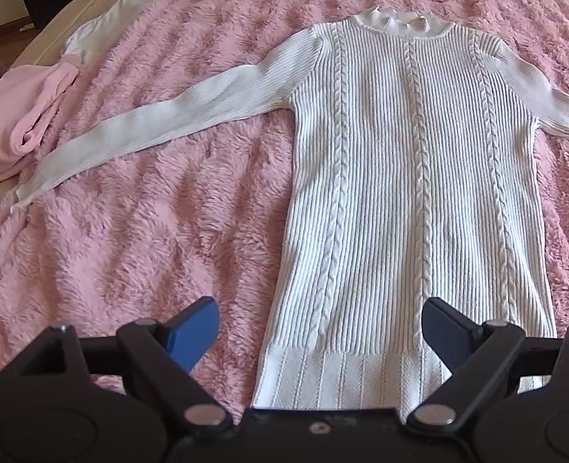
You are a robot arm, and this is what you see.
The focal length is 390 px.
Query: Guess how far the spot at [462, 204] is from the lens. No need to be exact.
Result: 16 inches
Query: For this image, determine the depth of the spot at [318, 60]. No need to be exact.
Result: 22 inches
Query: What is the depth separation between the spot at [435, 403] and the spot at [515, 117], the farther of the two? No need to be exact.
Result: 16 inches
Query: Report the depth value at the spot at [377, 375]. No need to be exact.
Result: 14 inches
